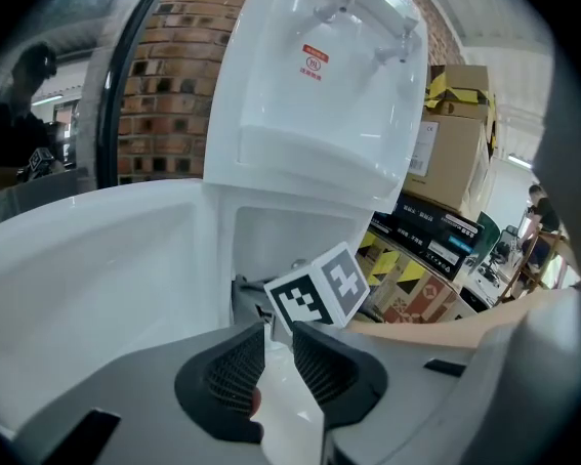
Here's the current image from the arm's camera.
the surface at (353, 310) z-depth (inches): 5
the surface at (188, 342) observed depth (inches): 2
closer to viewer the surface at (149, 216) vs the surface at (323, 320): surface at (149, 216)
